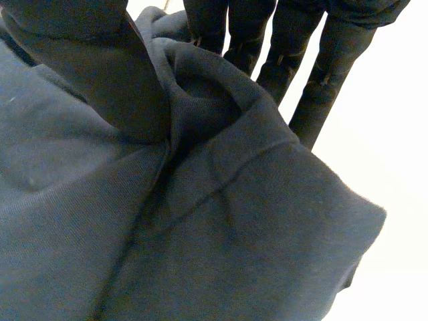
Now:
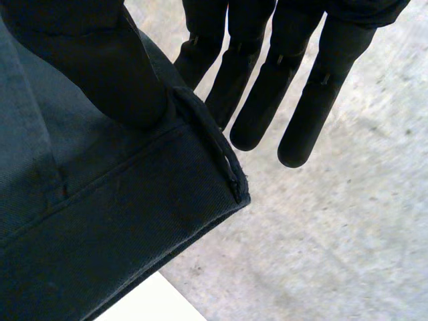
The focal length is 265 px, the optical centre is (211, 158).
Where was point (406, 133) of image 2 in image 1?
out of view
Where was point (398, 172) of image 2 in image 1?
out of view
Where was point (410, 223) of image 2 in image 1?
out of view
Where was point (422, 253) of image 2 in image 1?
out of view
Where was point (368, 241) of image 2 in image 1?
out of view
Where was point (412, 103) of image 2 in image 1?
out of view
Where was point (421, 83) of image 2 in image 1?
out of view
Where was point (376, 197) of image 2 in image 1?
out of view
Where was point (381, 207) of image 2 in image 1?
out of view
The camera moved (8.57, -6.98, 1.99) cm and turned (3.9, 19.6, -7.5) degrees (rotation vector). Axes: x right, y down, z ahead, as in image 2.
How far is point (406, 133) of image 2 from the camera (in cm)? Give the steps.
In image 1: out of view, so can't triangulate
Depth by eye ≈ 53.2 cm
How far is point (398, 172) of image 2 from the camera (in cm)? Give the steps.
In image 1: out of view, so can't triangulate
Depth by eye ≈ 53.0 cm
